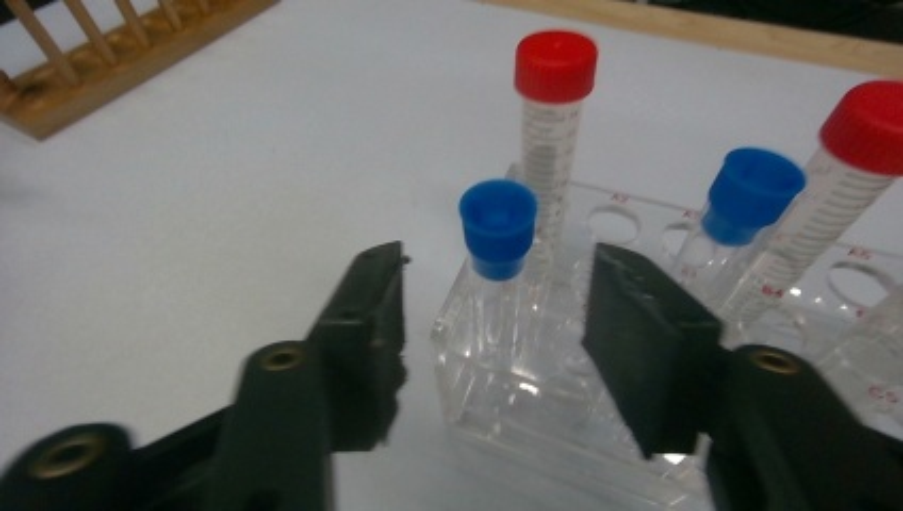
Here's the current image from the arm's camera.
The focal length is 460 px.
The tall red-capped tube near (554, 96): how wide? A rough figure will do. Answer: about 19mm
I'm trying to tell which is farther from the camera, the wooden tube rack near (118, 64) or the tall red-capped tube near (554, 96). Answer: the wooden tube rack
How far is the short blue-capped tube near (497, 228) from me, looking through this camera? A rough figure will do. Answer: about 95mm
